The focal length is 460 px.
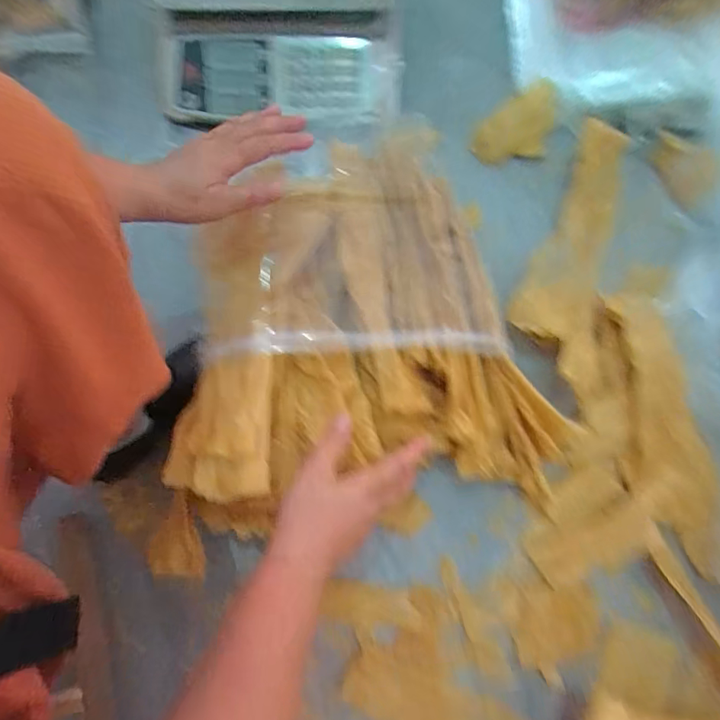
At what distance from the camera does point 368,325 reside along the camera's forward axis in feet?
1.62

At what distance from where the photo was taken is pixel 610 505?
53.1 cm

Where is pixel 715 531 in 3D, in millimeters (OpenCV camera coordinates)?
(390, 189, 502)

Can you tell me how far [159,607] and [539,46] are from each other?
965mm

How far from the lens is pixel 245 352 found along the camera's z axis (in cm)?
42.8

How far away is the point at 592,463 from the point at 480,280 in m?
0.25

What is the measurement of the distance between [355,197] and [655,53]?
0.48 metres

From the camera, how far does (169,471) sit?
381 millimetres

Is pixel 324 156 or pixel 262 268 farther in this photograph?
pixel 324 156

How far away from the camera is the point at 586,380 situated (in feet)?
1.81

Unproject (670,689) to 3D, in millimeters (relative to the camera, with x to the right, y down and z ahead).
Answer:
(333, 352, 490)

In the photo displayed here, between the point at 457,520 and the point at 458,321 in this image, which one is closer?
the point at 458,321

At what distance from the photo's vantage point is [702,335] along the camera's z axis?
56.6 cm

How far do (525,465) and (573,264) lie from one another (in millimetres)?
278

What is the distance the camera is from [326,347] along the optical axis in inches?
17.29

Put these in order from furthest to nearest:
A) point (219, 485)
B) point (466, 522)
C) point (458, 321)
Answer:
point (466, 522) > point (458, 321) > point (219, 485)

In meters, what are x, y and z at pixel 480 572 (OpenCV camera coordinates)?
(0.146, 0.259, 0.558)

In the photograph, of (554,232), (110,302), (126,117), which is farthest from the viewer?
(126,117)

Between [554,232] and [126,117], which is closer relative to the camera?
[554,232]

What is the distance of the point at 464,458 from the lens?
0.49 metres

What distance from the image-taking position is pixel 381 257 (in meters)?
0.50

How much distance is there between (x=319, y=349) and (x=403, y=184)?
0.22m

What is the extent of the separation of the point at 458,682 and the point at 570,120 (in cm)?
72.9
